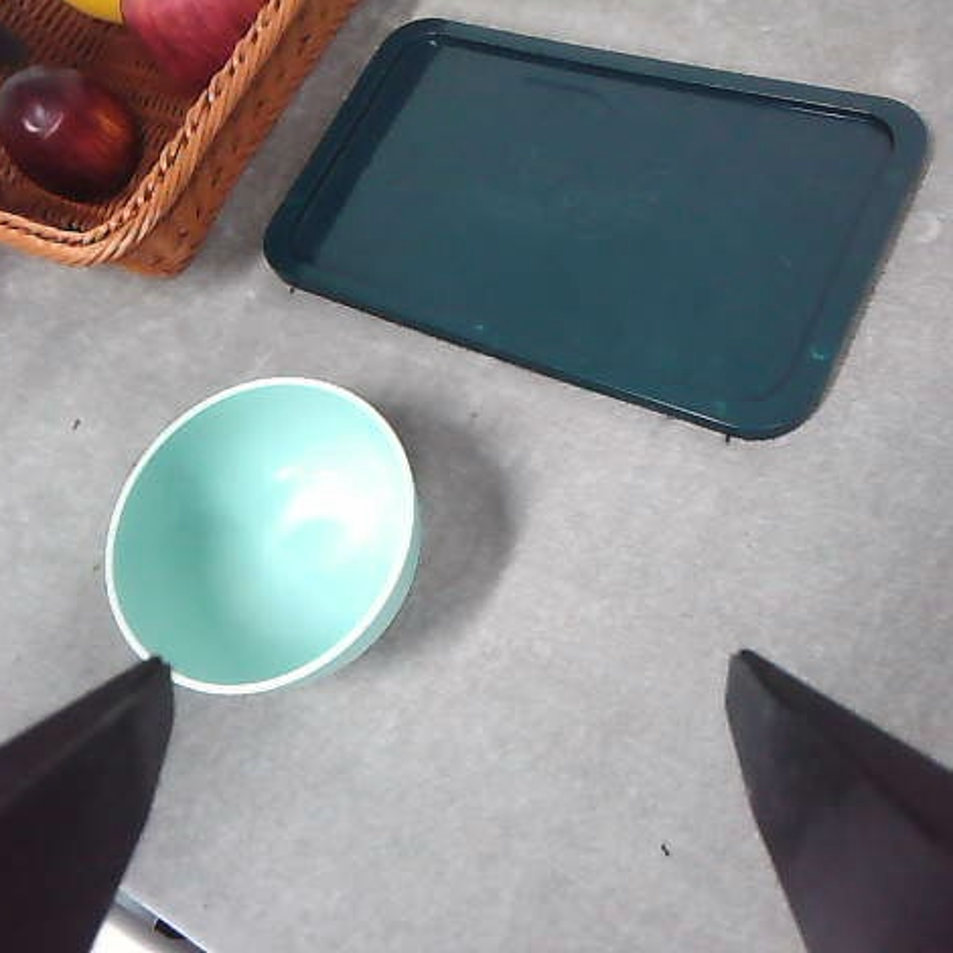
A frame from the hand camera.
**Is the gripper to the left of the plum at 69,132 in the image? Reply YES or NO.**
NO

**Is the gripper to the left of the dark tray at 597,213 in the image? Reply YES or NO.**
YES

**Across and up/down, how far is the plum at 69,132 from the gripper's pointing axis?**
19 cm left, 6 cm up

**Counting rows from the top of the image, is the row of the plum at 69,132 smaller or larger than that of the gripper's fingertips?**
Smaller

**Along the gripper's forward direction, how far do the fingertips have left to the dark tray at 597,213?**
Around 32 cm

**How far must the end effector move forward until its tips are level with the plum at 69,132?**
Around 37 cm

